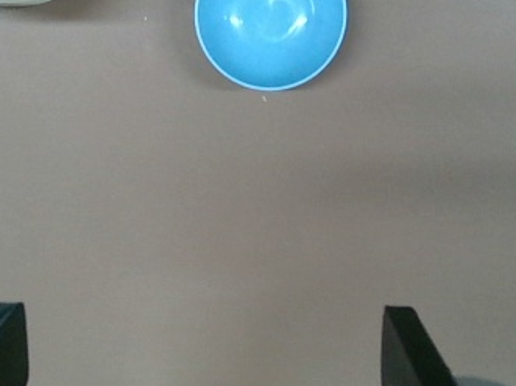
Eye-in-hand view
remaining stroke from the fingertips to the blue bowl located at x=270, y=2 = 41.8 cm.
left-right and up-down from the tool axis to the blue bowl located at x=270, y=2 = 3.6 cm to the right and 13.1 cm up.
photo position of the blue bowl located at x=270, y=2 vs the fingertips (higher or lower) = Higher.
